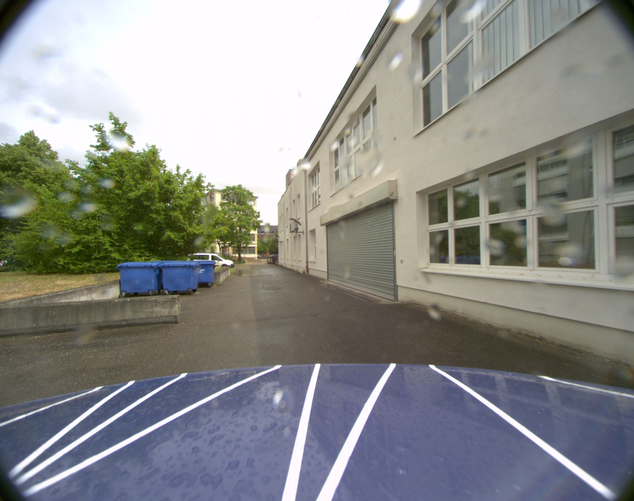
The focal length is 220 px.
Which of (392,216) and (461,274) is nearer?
(461,274)

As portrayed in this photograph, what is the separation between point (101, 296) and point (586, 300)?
11433 mm

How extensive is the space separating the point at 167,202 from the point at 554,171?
50.1 ft

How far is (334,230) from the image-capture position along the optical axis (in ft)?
37.9

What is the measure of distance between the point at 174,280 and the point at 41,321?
183 inches

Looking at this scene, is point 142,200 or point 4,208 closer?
point 142,200

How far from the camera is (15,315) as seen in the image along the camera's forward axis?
3954 mm

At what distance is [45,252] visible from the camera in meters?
9.93

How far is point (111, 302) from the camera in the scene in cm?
772

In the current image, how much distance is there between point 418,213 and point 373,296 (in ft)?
11.2

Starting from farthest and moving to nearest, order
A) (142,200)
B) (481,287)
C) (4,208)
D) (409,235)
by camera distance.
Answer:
(4,208)
(142,200)
(409,235)
(481,287)

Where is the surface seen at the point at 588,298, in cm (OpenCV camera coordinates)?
(353, 59, 291)

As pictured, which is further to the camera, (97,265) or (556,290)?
(97,265)

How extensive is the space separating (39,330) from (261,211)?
41.7m

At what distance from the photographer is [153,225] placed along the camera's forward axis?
472 inches

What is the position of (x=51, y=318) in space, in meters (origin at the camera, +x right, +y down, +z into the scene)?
(-4.80, 1.18, 4.00)

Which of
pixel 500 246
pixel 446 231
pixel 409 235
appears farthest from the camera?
pixel 500 246

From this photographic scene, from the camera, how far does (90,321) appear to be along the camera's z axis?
4.16 meters

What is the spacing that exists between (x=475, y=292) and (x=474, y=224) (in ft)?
4.70

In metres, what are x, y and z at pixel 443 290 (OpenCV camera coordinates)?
(2.91, 0.87, 5.18)

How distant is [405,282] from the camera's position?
6.46 m

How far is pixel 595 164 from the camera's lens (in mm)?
3090

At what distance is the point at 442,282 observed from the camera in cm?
520
